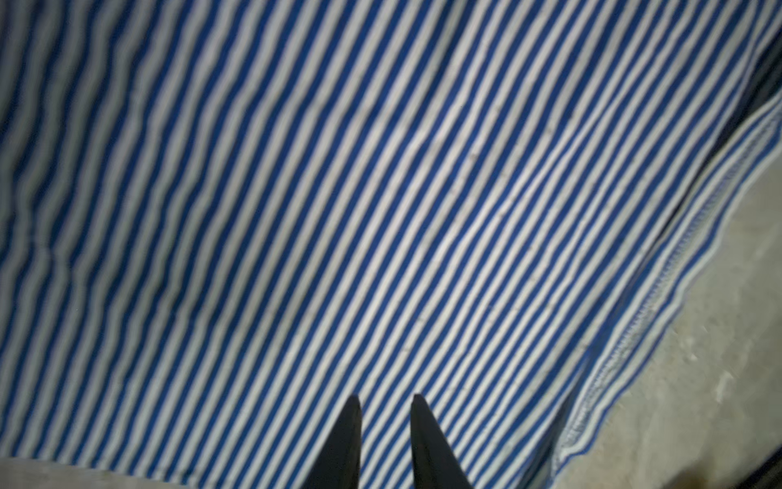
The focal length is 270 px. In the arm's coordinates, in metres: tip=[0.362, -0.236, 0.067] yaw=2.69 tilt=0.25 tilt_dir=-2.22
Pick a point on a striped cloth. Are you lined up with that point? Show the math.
Striped cloth: at (321, 201)
Going straight down, the gripper lands at: (378, 319)
Offset right in the image ~ -0.028 m
Offset up in the image ~ 0.062 m
Image right, in the arm's axes = (cos(yaw), sin(yaw)) = (cos(2.69), sin(2.69)) = (-0.900, 0.436)
Image up, in the arm's axes = (-sin(yaw), cos(yaw)) = (-0.436, -0.900)
Move = offset right * image right + offset up * image up = -0.028 * (-0.900, 0.436) + 0.062 * (-0.436, -0.900) = (-0.002, -0.068) m
New position = tip + move = (0.362, -0.236) + (-0.002, -0.068) = (0.360, -0.304) m
Length of the move = sqrt((-0.002)**2 + (-0.068)**2) = 0.068 m
Lined up (within 0.02 m)? 0.068 >= 0.02, so no
